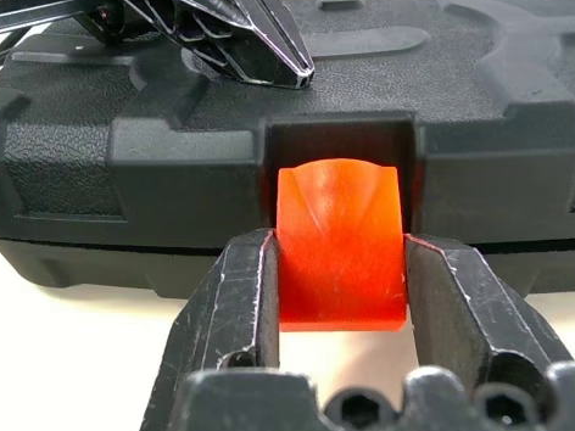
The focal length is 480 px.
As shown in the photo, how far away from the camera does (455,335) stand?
0.231 feet

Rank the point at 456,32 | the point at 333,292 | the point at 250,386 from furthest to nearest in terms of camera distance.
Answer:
the point at 456,32 > the point at 333,292 > the point at 250,386

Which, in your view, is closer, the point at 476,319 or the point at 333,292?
the point at 476,319

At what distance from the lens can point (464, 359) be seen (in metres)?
0.067

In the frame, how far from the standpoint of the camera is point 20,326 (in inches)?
6.38

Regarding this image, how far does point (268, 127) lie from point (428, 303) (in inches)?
2.28

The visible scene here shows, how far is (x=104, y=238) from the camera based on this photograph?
0.135 metres

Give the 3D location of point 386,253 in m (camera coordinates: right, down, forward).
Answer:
(0.022, 0.008, 0.104)

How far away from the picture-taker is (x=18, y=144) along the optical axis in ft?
0.419

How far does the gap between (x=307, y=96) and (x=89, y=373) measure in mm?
104

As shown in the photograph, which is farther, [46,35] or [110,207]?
[46,35]

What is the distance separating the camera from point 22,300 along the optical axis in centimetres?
17.1

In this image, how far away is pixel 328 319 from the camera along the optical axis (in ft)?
0.335

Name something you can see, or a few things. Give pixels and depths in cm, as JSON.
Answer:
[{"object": "orange latch", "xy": [338, 242], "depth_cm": 10.4}]

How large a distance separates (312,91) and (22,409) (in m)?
0.123

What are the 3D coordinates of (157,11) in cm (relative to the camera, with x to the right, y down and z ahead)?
(-3.9, -6.2, 14.8)

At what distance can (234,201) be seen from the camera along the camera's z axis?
120 millimetres
